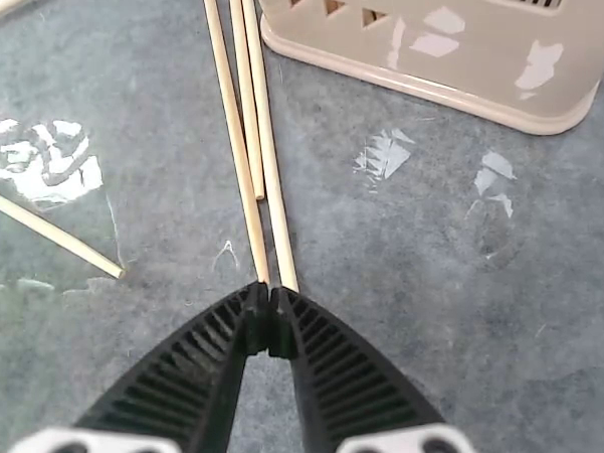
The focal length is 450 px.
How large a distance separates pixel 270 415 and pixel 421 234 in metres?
0.09

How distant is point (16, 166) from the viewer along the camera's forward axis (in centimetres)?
21.6

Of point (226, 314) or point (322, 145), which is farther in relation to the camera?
point (322, 145)

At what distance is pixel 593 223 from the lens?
16.7 cm

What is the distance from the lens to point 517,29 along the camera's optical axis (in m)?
0.14

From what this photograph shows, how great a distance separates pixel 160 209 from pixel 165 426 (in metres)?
0.13

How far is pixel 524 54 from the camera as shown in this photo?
0.15 metres

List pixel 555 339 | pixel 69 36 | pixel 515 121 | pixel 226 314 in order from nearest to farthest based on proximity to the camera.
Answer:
1. pixel 226 314
2. pixel 555 339
3. pixel 515 121
4. pixel 69 36

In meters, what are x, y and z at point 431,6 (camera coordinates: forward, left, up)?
(0.150, -0.043, 0.073)

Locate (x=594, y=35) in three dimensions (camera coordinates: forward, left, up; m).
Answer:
(0.133, -0.087, 0.057)

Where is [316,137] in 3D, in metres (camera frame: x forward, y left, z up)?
(0.197, -0.006, 0.039)

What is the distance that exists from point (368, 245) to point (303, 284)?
30mm

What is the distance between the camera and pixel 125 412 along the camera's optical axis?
0.08 metres

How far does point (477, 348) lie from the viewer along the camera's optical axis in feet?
0.52

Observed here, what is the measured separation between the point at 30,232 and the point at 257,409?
5.02 inches

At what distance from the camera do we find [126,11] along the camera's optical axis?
23.8 centimetres

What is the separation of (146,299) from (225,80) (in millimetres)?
104

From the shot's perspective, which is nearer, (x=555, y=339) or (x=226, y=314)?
(x=226, y=314)

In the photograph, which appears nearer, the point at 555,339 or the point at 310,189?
the point at 555,339

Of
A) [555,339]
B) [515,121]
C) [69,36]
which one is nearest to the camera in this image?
[555,339]

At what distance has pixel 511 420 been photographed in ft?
0.49

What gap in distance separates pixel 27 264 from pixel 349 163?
0.475ft

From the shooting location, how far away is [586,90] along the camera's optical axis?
0.16 meters
